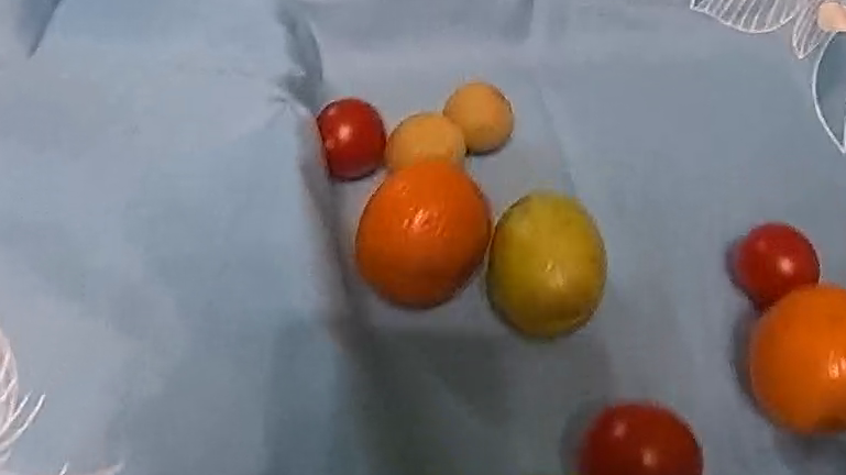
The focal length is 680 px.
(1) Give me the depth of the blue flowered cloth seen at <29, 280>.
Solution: Estimated at 18.4 centimeters.
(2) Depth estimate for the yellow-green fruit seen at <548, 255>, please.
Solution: Roughly 18.6 centimeters.
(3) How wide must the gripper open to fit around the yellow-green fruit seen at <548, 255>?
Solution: Close to 3.4 centimeters.
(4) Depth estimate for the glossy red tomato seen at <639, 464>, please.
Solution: The depth is 15.8 centimeters.
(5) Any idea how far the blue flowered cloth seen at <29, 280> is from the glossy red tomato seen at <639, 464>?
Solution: About 19.4 centimeters, straight-line.
